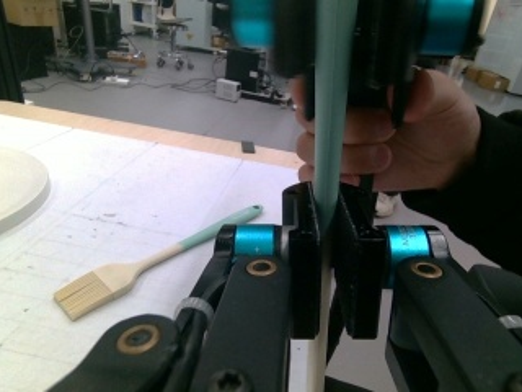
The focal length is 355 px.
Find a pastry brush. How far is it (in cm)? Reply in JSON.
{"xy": [144, 265], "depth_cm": 28.1}
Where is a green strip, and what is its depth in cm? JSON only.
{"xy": [333, 123], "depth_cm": 7.9}
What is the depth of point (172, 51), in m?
4.231
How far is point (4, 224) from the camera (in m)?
0.296
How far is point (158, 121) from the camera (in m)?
2.393
